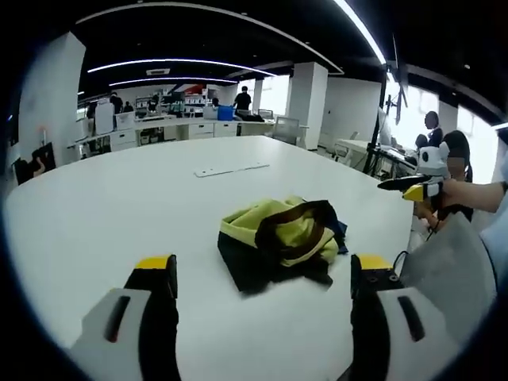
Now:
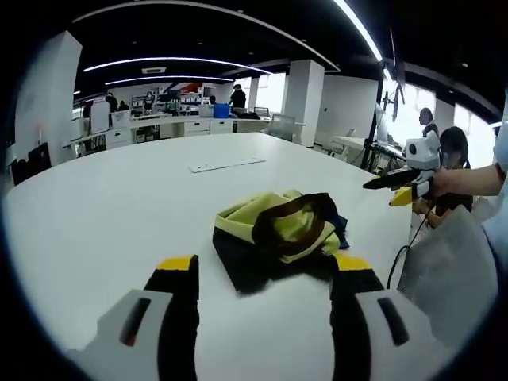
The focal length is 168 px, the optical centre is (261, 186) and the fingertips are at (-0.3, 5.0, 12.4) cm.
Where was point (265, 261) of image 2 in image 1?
[267, 264]
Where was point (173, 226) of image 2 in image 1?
[178, 230]
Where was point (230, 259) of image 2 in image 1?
[234, 262]
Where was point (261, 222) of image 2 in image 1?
[264, 228]
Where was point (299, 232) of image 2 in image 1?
[300, 238]
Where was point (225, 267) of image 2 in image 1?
[228, 270]
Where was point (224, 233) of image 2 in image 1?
[228, 238]
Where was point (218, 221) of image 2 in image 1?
[223, 226]
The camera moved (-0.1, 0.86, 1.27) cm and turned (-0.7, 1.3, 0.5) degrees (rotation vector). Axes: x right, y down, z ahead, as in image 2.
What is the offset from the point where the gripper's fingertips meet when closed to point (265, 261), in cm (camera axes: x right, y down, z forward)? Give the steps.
In image 1: (267, 264)
Lens distortion: small
Without the rotation = (267, 264) rotated by (0.7, -1.3, -0.5) degrees = (264, 261)
Disparity in x = 264 - 265 = -1 px, too small to triangulate
Depth ≈ 20.8 cm
Right of the camera ≈ 0.4 cm
Down from the camera ≈ 10.0 cm
Offset = (right, down, depth) - fingertips = (0.4, 10.0, 20.8) - (-0.3, 5.0, 12.4) = (0.7, 5.0, 8.4) cm
Between the fingers? no
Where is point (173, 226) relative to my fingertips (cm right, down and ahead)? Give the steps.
In image 1: (178, 230)
Lens distortion: too large to triangulate
Depth ≈ 26.9 cm
Right of the camera ≈ -16.1 cm
Down from the camera ≈ 7.3 cm
Offset = (right, down, depth) - fingertips = (-16.1, 7.3, 26.9) - (-0.3, 5.0, 12.4) = (-15.8, 2.3, 14.5) cm
Between the fingers? no
